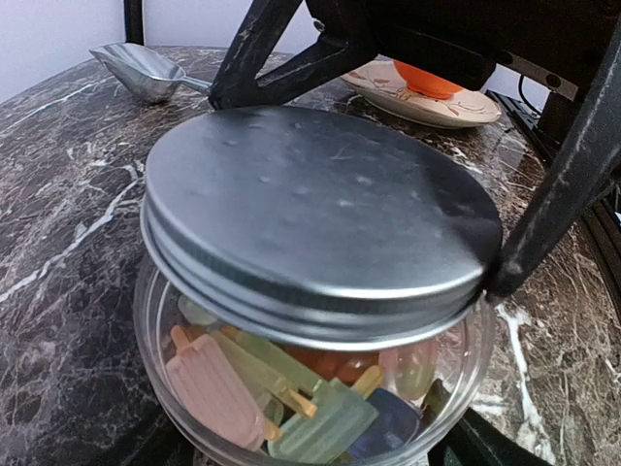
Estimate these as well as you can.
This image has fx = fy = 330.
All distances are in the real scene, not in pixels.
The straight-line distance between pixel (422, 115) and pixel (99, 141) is 11.4 in.
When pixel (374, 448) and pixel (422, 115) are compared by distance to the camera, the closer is pixel (374, 448).
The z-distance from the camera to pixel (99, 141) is 9.2 in.
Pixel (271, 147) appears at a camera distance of 2.8 in.
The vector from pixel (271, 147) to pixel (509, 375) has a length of 5.4 in.
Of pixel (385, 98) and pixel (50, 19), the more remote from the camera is pixel (50, 19).
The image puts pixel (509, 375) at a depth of 4.7 in.
